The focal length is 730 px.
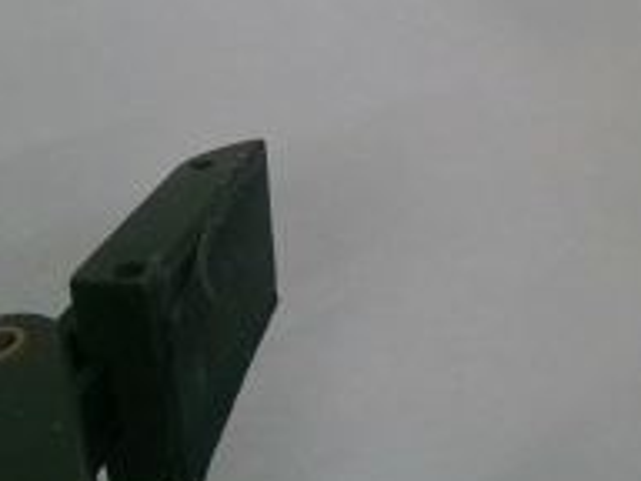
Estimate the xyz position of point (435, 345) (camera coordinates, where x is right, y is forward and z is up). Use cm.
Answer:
(2.8, 17.2, -2.5)

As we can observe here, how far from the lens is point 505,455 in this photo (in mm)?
167

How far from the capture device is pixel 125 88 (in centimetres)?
17.0

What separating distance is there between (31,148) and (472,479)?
0.383ft

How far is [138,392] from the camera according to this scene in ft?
0.24

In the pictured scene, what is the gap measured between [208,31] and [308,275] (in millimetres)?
67

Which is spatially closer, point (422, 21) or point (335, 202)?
point (335, 202)

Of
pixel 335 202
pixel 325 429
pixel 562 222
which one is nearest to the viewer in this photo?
pixel 325 429

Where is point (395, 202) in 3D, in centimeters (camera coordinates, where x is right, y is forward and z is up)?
(2.0, 18.4, 1.0)

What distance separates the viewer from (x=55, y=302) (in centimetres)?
14.6

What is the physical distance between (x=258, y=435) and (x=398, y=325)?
4.1 cm

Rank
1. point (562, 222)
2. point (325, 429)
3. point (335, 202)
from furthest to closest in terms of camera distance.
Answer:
point (562, 222) > point (335, 202) > point (325, 429)

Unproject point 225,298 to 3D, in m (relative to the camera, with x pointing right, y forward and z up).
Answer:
(-0.010, 0.087, -0.007)

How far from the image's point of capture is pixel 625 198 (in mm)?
218

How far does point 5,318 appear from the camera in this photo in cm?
7.7

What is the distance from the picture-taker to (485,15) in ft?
0.75

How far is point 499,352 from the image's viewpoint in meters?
0.18

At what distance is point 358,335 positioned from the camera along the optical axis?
0.17 metres

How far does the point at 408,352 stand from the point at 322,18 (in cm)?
9.5

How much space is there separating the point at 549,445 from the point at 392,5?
132 millimetres

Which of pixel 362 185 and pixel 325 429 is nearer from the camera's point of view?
pixel 325 429
